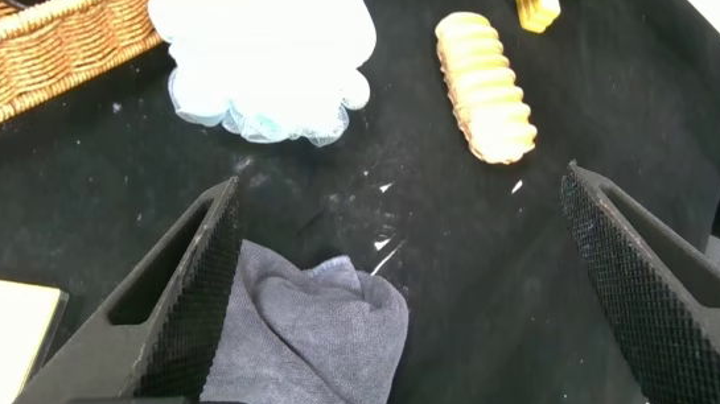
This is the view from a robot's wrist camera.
I need the depth offset of the spot at (601, 167) relative to the spot at (276, 12), please. Use centimeters. Format: JSON
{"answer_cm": 17.3}
i need the depth for the cloth located at (304, 341)
Use centimeters. Format: JSON
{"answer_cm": 22.5}
How far does the spot at (28, 53) lie from the point of view of this shot, in centimeters? Format: JSON
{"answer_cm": 23.4}
How far into the scene is the spot at (591, 374), counting from the camera, in centimeters? Format: JSON
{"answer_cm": 33.6}
